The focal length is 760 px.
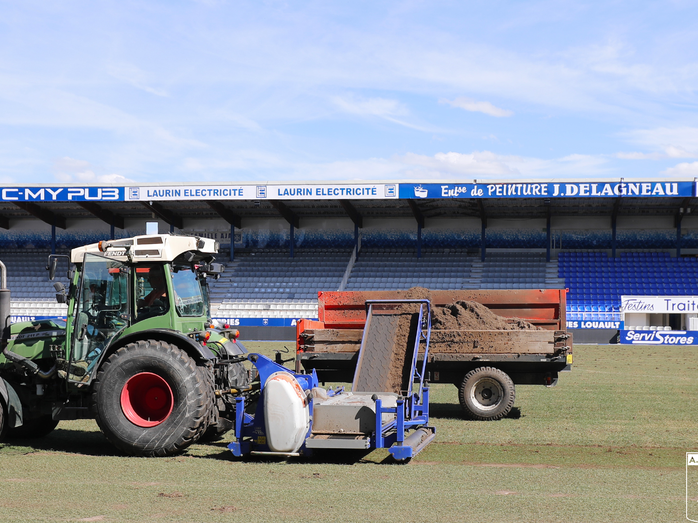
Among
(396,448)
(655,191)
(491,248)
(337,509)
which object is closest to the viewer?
(337,509)

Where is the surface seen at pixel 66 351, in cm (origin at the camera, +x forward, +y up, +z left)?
(809, -98, 307)

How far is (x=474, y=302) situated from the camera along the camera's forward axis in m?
11.8

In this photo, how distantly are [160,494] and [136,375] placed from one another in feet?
5.74

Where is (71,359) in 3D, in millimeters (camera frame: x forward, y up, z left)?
(8027, -1057, 2981)

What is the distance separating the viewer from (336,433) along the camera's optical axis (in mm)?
7788

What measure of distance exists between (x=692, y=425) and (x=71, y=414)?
25.7 ft

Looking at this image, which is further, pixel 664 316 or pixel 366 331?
pixel 664 316

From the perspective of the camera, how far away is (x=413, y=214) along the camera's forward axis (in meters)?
35.2

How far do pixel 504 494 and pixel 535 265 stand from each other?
28.1 m

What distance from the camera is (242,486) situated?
21.7 ft

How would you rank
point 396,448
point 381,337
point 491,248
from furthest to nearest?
point 491,248 → point 381,337 → point 396,448

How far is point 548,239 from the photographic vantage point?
34.2 metres

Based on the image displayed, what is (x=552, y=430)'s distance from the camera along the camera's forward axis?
9823 mm

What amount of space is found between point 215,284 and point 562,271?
50.5ft

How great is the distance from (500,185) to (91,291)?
2411 cm

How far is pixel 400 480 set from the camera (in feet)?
22.7

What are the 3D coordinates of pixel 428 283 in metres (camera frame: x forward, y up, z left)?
(32.97, -0.93, -3.42)

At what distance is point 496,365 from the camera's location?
11.1 metres

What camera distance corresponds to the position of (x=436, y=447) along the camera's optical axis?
8.60 m

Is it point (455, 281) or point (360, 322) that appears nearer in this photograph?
point (360, 322)

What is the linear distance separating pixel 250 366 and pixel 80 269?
2.45 m

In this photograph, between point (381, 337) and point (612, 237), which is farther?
point (612, 237)
